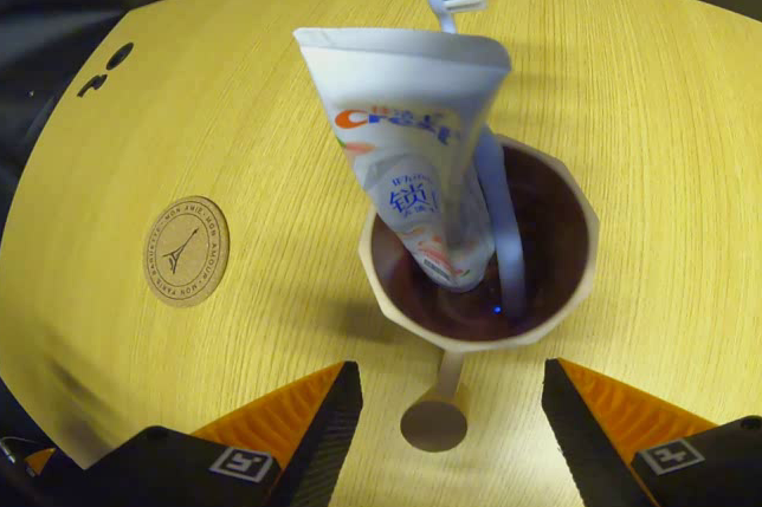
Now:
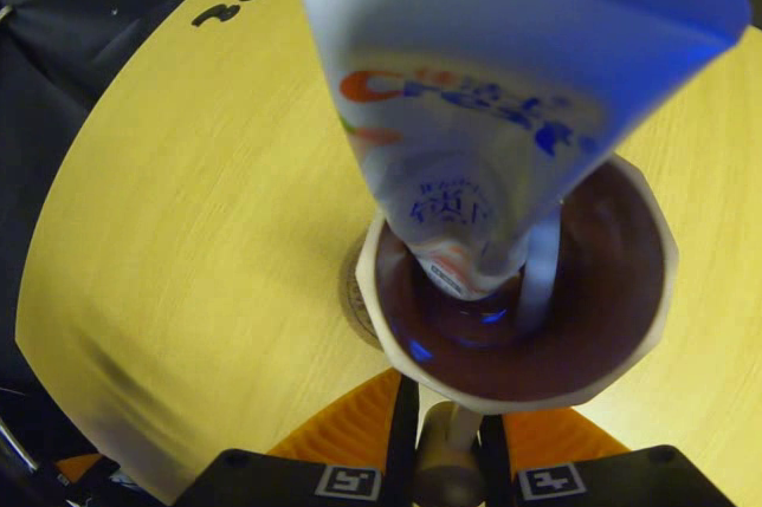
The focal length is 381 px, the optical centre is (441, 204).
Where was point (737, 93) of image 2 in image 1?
[470, 27]
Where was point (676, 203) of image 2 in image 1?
hidden
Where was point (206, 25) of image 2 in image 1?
[87, 95]
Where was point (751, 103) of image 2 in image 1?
[489, 31]
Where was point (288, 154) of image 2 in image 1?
[122, 176]
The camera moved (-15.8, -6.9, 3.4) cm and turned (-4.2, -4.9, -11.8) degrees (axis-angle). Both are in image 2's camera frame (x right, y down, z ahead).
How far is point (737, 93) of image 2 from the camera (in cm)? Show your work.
Same point in image 1: (470, 27)
Lens distortion: too large to triangulate
Depth by eye ≈ 22.5 cm
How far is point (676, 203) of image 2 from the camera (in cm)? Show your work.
Same point in image 1: hidden, so can't triangulate
Depth by eye ≈ 21.1 cm
